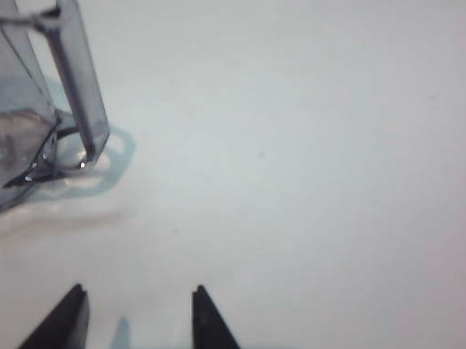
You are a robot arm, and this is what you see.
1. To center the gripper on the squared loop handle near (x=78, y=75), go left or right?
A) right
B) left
B
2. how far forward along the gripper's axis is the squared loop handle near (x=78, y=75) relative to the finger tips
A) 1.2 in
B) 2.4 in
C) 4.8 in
B
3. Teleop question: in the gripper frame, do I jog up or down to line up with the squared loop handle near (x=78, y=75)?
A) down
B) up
B
